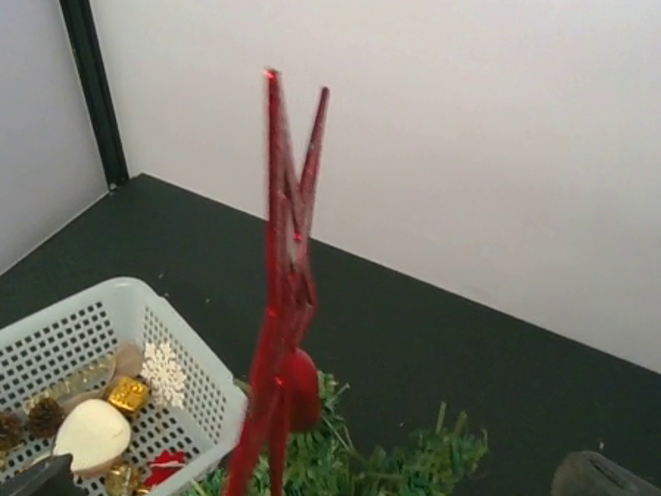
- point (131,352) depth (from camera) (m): 0.671
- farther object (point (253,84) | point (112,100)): point (112,100)
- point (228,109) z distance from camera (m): 0.814
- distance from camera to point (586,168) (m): 0.619
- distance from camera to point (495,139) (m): 0.648
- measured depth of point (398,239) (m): 0.804
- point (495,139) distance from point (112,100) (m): 0.606
